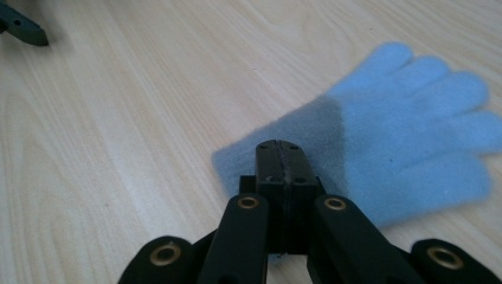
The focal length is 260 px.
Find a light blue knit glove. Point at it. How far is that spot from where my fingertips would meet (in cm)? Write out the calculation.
Where the fingertips would meet: at (270, 156), depth ≈ 11.2 cm
Light blue knit glove: at (392, 135), depth ≈ 12.8 cm
Ahead = object depth - fingertip depth = 12.8 - 11.2 = 1.6 cm
Right of the fingertips ≈ 6.2 cm
Down from the fingertips ≈ -1.0 cm
Total distance = sqrt(ahead^2 + right^2 + down^2) = sqrt(1.6^2 + 6.2^2 + (-1.0)^2) = 6.5 cm
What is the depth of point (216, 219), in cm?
12.0
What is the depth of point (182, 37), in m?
0.167
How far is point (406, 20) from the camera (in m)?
0.156
